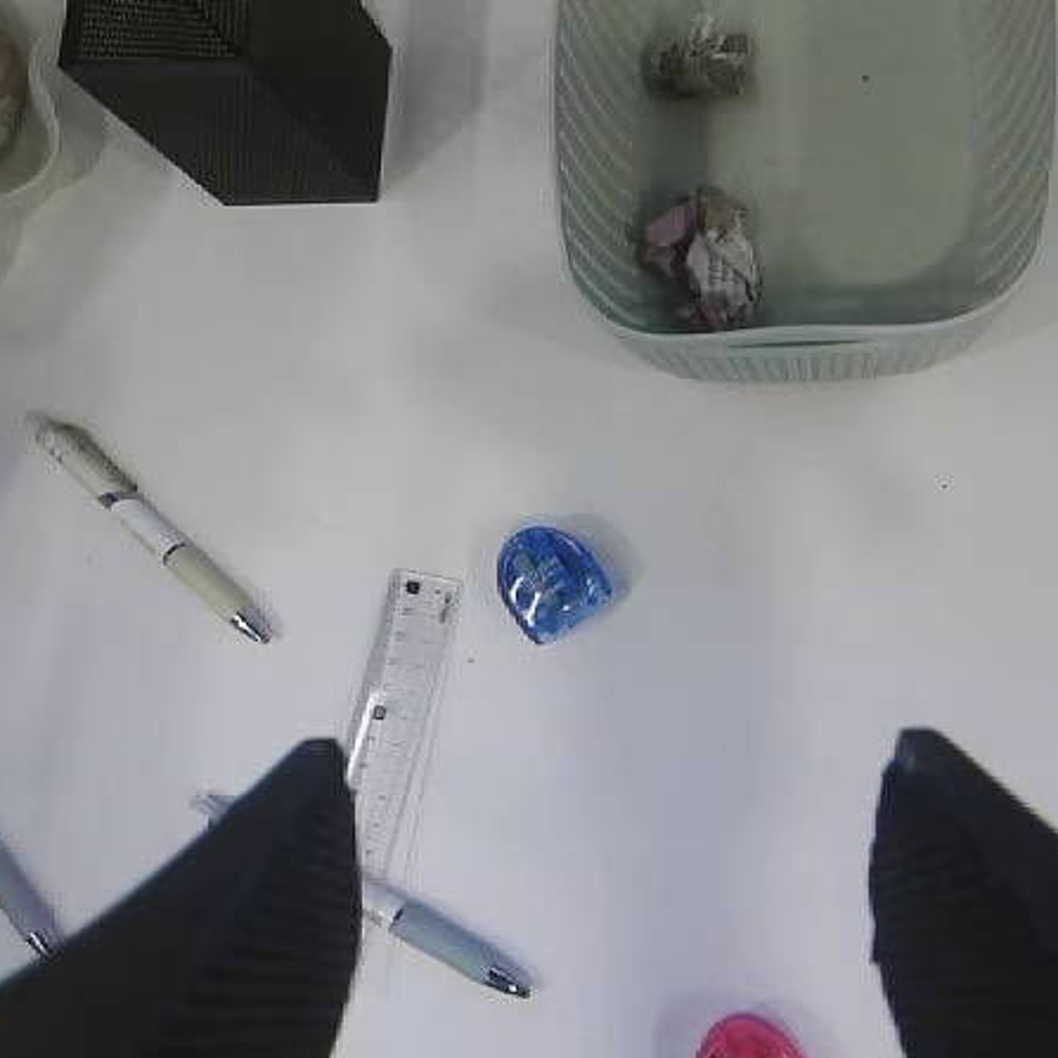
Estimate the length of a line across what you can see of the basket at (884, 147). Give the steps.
Physical size ≈ 15.6 cm
Edge pixels: (559, 190), (1047, 190)
Apparent size = 1047 - 559 = 488 px
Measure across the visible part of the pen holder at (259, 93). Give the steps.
Physical size ≈ 11.4 cm
Edge pixels: (100, 101), (386, 101)
Apparent size = 386 - 100 = 286 px
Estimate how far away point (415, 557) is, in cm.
45.8
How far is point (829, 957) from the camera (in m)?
0.40
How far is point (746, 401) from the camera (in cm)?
44.2
